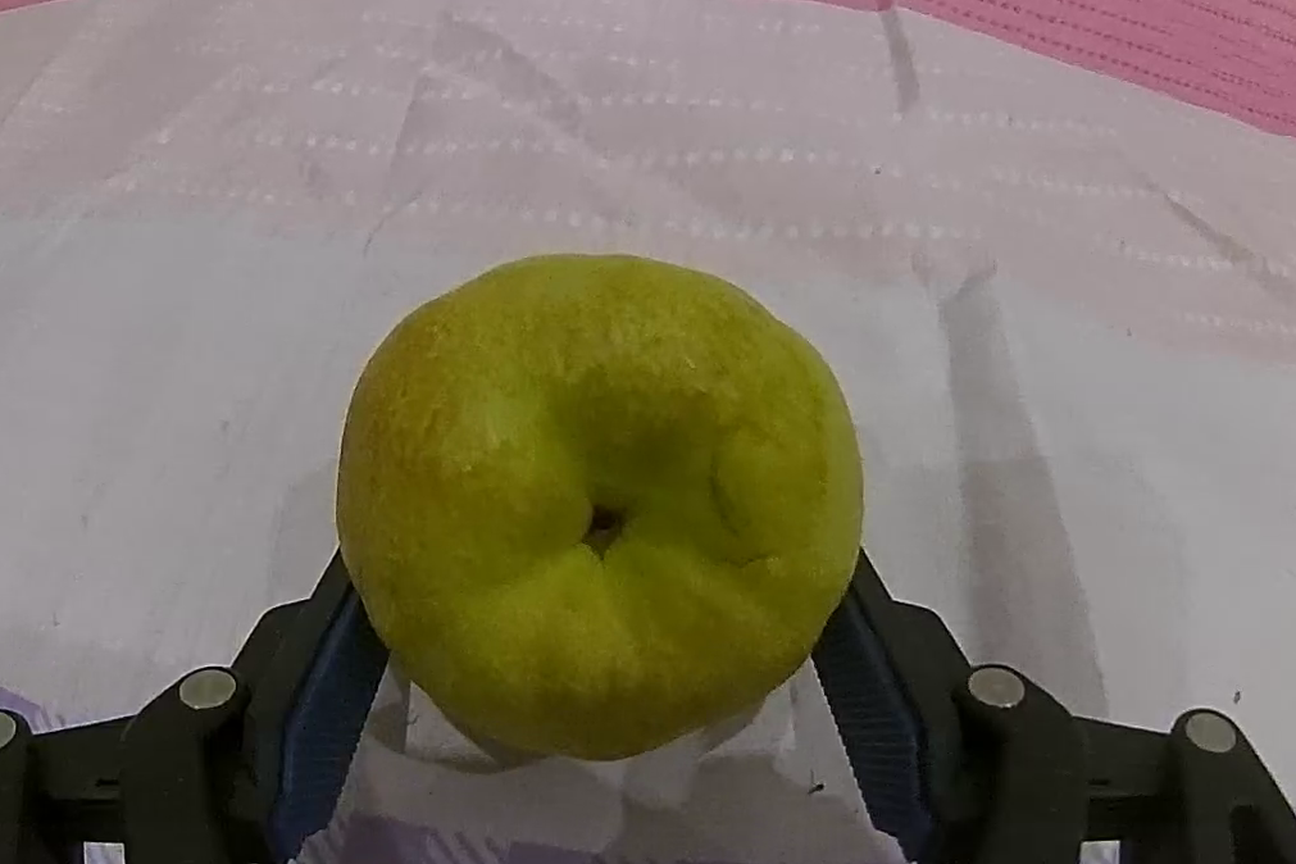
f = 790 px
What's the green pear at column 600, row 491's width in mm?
about 58 mm
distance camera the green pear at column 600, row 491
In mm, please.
about 82 mm
